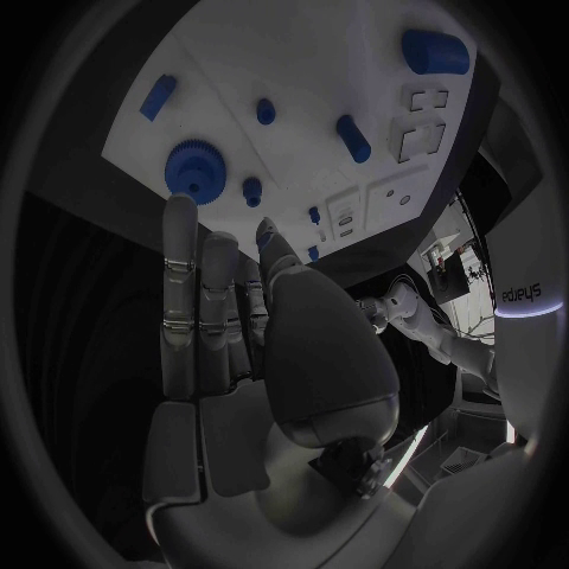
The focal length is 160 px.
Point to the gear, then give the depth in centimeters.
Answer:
(193, 170), 11.2 centimeters

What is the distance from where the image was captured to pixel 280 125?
105 mm

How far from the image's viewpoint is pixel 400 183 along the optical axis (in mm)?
185

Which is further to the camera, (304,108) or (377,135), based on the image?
(377,135)

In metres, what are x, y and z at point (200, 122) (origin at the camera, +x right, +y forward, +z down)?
(-0.066, 0.095, -0.107)

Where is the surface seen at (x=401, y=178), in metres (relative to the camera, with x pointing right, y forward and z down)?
(0.181, 0.178, -0.127)

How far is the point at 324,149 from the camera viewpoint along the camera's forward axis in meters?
0.131

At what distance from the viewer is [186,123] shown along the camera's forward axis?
9.1 centimetres

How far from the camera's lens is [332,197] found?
208 mm

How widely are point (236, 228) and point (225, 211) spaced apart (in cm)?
3.4

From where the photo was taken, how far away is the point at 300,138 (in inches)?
4.64

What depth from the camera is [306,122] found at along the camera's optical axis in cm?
10.6

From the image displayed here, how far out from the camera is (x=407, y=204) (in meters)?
0.235

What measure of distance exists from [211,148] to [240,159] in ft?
0.101

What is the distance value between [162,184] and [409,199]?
1.227 feet

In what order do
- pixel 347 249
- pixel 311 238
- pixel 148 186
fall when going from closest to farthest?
pixel 148 186, pixel 311 238, pixel 347 249

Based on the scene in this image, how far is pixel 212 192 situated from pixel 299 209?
0.405 ft

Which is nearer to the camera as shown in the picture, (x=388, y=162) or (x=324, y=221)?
(x=388, y=162)
